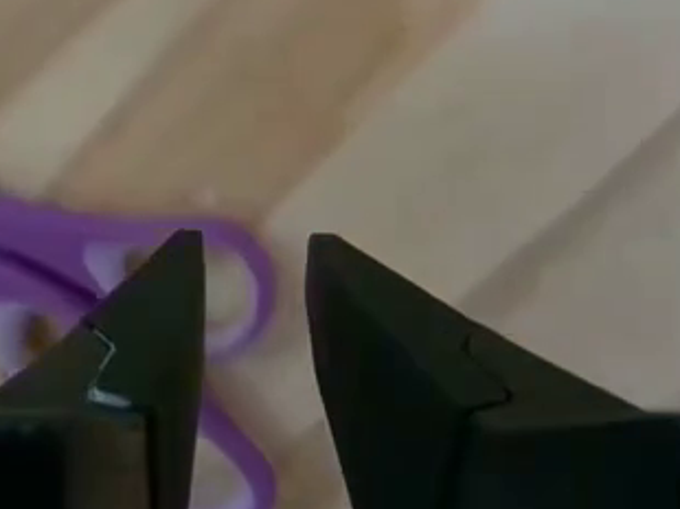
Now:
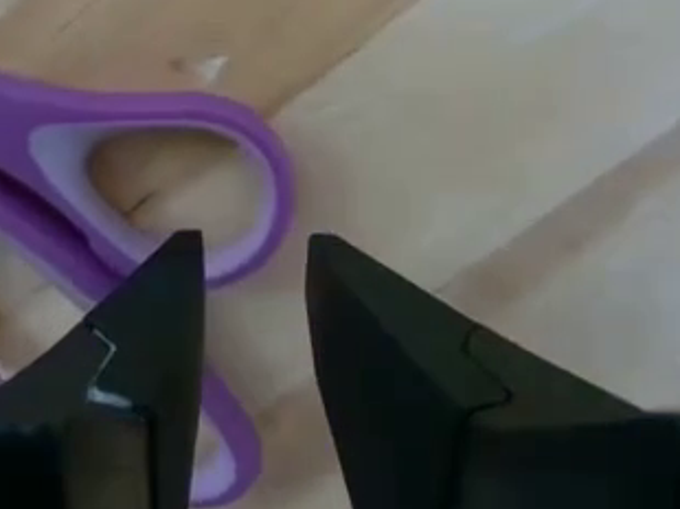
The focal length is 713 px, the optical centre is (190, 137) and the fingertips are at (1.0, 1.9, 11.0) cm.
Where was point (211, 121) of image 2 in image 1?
[203, 239]
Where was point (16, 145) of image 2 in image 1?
[75, 259]
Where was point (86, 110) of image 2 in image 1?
[122, 231]
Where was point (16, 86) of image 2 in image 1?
[74, 218]
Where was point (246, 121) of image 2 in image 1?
[229, 237]
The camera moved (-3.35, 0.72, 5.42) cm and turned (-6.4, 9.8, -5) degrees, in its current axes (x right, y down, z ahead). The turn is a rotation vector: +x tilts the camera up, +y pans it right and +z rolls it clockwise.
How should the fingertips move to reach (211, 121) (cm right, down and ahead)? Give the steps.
Same point in image 1: (203, 239)
Lens distortion: small
With the camera's turn undone = (203, 239) rotated by (6.4, -9.8, 5) degrees = (75, 155)
Parallax in x = 75 - 211 = -136 px
Pixels from centre = 75 - 190 = -115 px
Depth = (focal length * move right - pixels from centre * move ahead) / parallax = (713 * (-3.35) - (-115) * 5.42) / (-136) = (-2388.55 - (-623.3)) / (-136) = -1765.25 / (-136) = 13.0 cm
Right of the camera = (x - centre x) * depth / focal length = (211 - 190) * 13.0 / 713 = 0.4 cm
Down from the camera = (y - centre y) * depth / focal length = (121 - 137) * 13.0 / 713 = -0.3 cm
Offset = (right, down, depth) - fingertips = (0.4, -0.3, 13.0) - (1.0, 1.9, 11.0) = (-0.6, -2.2, 2.0) cm
If I closed now, would that point be between the fingertips? no
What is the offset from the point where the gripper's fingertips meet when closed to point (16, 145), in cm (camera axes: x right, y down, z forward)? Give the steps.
Same point in image 1: (75, 259)
Lens distortion: small
With the camera's turn undone = (75, 259) rotated by (6.4, -9.8, 5) degrees = (-60, 166)
Parallax in x = -60 - 16 = -76 px
Pixels from centre = -60 - 190 = -250 px
Depth = (focal length * move right - pixels from centre * move ahead) / parallax = (713 * (-3.35) - (-250) * 5.42) / (-76) = (-2388.55 - (-1355)) / (-76) = -1033.55 / (-76) = 13.6 cm
Right of the camera = (x - centre x) * depth / focal length = (16 - 190) * 13.6 / 713 = -3.3 cm
Down from the camera = (y - centre y) * depth / focal length = (145 - 137) * 13.6 / 713 = 0.2 cm
Offset = (right, down, depth) - fingertips = (-3.3, 0.2, 13.6) - (1.0, 1.9, 11.0) = (-4.3, -1.7, 2.6) cm
If I closed now, would that point be between the fingertips? no
